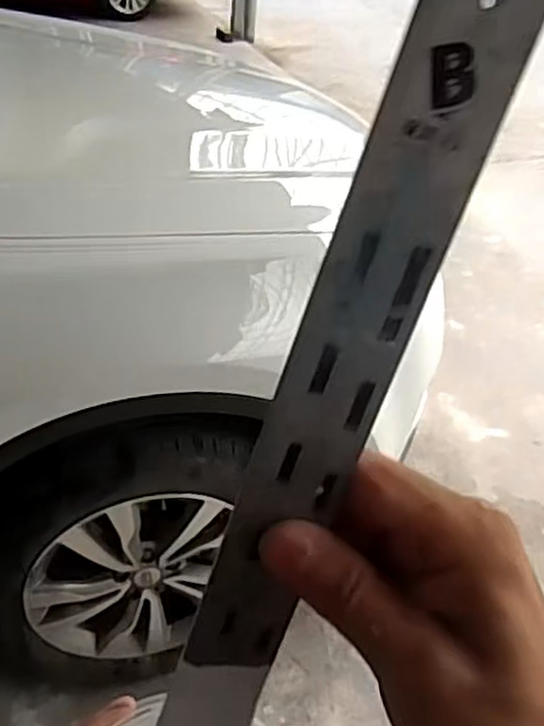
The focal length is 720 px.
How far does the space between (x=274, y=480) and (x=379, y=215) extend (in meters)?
0.08

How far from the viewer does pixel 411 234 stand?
0.19 m

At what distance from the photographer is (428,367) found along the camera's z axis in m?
1.63

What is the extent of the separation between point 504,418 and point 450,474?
0.36m

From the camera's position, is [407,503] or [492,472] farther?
[492,472]

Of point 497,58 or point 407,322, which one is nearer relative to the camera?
point 497,58

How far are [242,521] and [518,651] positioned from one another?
0.08m

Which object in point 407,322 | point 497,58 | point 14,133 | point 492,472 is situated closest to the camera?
point 497,58

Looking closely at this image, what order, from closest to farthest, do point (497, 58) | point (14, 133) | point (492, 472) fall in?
1. point (497, 58)
2. point (14, 133)
3. point (492, 472)

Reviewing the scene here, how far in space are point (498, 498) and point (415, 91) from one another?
2.12 m

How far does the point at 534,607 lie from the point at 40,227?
1067 millimetres

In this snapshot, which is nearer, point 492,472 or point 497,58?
point 497,58

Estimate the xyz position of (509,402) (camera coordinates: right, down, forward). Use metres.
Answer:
(0.777, 0.133, 2.436)

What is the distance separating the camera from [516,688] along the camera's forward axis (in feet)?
0.66

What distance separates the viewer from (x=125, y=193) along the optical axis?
3.956 feet

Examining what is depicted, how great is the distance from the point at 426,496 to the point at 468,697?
0.06 metres

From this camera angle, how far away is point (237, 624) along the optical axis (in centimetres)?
22.8

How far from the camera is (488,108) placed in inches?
7.16

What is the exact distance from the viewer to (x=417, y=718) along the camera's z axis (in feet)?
0.67

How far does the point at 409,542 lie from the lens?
8.32 inches

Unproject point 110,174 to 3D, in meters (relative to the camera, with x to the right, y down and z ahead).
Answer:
(-0.266, -0.310, 1.186)

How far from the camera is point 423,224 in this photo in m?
0.19

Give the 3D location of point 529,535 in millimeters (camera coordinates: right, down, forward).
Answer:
(737, 497, 2120)
